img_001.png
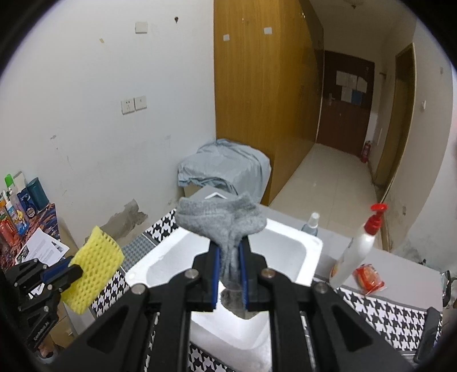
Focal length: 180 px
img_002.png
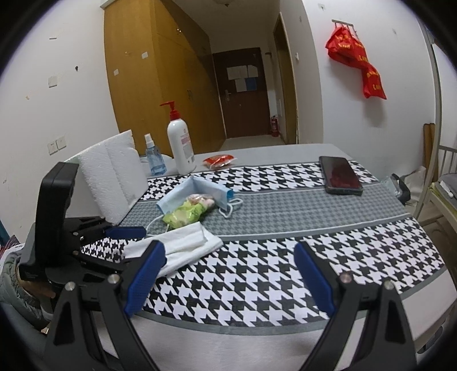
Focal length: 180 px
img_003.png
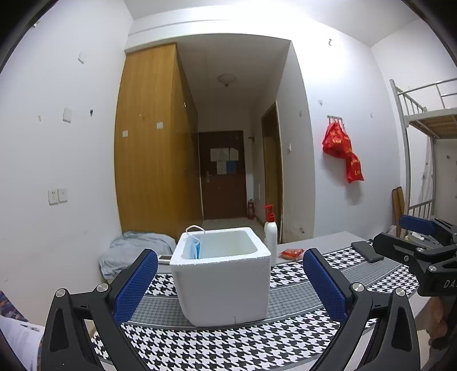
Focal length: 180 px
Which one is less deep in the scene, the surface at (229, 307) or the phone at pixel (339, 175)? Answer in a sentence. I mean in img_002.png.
Between the surface at (229, 307) and the phone at pixel (339, 175), the one closer to the camera is the surface at (229, 307).
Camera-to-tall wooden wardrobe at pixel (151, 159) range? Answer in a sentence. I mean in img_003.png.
The picture puts the tall wooden wardrobe at pixel (151, 159) at a depth of 142.6 centimeters.
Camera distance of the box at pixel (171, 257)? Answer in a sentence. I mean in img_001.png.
The estimated depth of the box at pixel (171, 257) from the camera is 19.8 centimeters.
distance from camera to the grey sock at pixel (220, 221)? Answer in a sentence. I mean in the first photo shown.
Looking through the camera, the grey sock at pixel (220, 221) is about 11.6 centimeters away.
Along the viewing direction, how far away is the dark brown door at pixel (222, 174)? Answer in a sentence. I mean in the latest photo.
The dark brown door at pixel (222, 174) lies at roughly 401.8 centimeters from the camera.
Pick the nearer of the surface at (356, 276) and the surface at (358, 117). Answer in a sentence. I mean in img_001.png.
Between the surface at (356, 276) and the surface at (358, 117), the one that comes first in depth is the surface at (356, 276).
